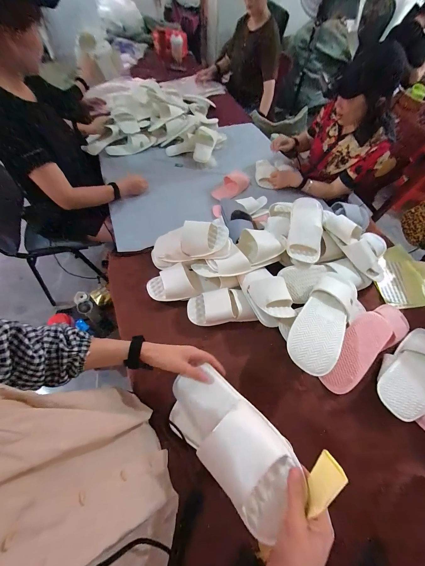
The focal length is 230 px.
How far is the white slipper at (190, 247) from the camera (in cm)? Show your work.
Opposite edges: (151, 251), (228, 236)
Real size across the line of sight ≈ 23.3 cm
Apparent size = √((228 - 151)² + (251 - 236)²) = 78 px
Depth = focal length · real size / apparent size = 230 · 23.3 / 78 = 68.7 cm
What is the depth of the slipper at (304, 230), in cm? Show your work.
Opposite edges: (308, 197), (301, 263)
Real size across the line of sight ≈ 20.8 cm
Apparent size = √((308 - 301)² + (263 - 197)²) = 66 px
Depth = focal length · real size / apparent size = 230 · 20.8 / 66 = 72.5 cm
